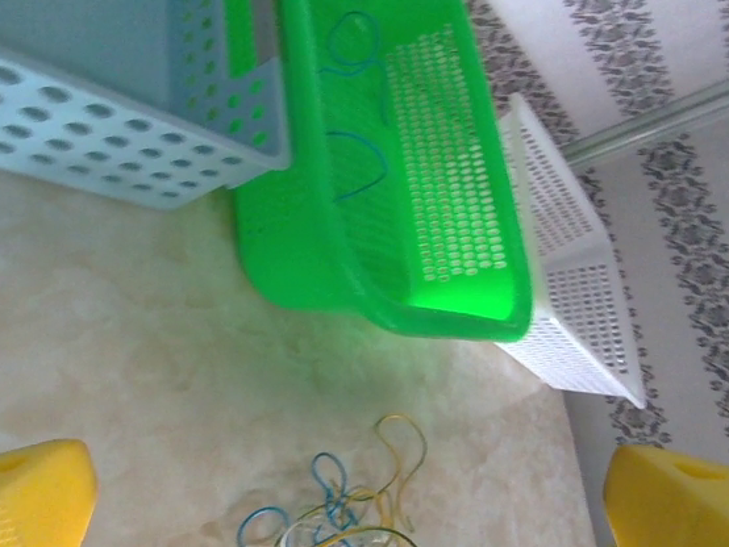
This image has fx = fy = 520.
Operator: What distance is the spot at (20,483) from the camera at, in mm? A rough figure will do.
Robot: 73 mm.
Operator: camera to the spot at (79,170) distance pls
Measure in mm. A rough figure will do.
Robot: 216 mm.
Operator: Guess how far the spot at (427,347) is from the lens. Measure in mm. A rough figure will do.
Robot: 459 mm.
Operator: What's the z-distance of the spot at (219,72) from the camera, in mm? A rough figure will do.
Robot: 271 mm.
Operator: camera distance: the spot at (432,224) less than the spot at (237,253)?
Robot: Nope.
